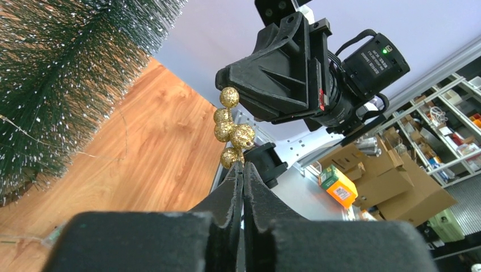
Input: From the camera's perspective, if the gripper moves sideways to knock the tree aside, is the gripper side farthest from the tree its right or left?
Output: Right.
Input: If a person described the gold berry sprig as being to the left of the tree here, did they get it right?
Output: No.
